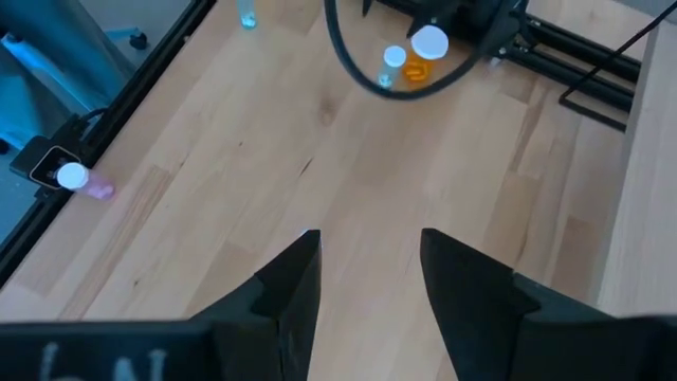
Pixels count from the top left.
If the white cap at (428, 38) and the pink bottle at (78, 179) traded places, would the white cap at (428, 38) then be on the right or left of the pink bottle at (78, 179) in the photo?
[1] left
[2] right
1
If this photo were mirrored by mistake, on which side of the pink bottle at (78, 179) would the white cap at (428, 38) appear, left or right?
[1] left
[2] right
1
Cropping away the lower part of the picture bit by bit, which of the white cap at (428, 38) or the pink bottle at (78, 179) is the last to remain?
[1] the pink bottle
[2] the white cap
2
